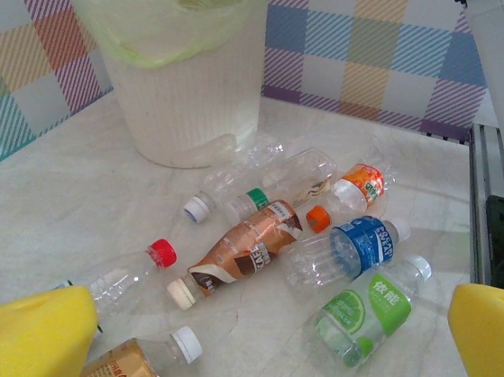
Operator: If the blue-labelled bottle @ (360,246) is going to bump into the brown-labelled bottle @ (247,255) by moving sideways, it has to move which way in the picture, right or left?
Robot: left
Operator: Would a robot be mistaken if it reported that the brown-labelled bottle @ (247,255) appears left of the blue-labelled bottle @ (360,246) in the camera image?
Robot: no
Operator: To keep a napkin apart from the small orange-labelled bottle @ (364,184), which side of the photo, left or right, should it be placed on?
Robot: left
